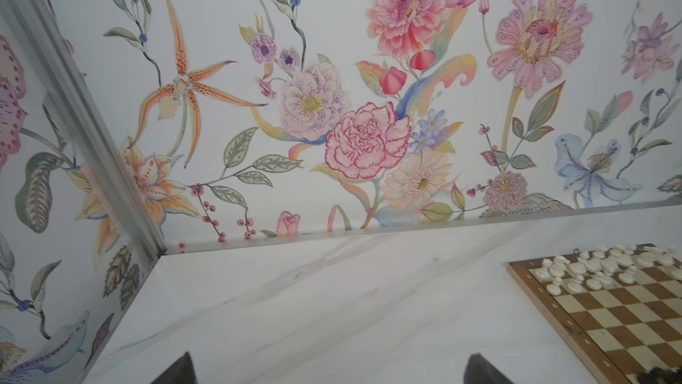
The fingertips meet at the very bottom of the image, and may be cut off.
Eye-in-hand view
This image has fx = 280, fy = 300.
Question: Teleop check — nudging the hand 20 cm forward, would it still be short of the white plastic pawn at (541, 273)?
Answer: yes

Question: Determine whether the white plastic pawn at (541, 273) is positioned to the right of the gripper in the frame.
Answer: yes

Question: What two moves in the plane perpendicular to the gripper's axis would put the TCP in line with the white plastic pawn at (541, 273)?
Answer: 31.2 cm to the right, 16.5 cm down

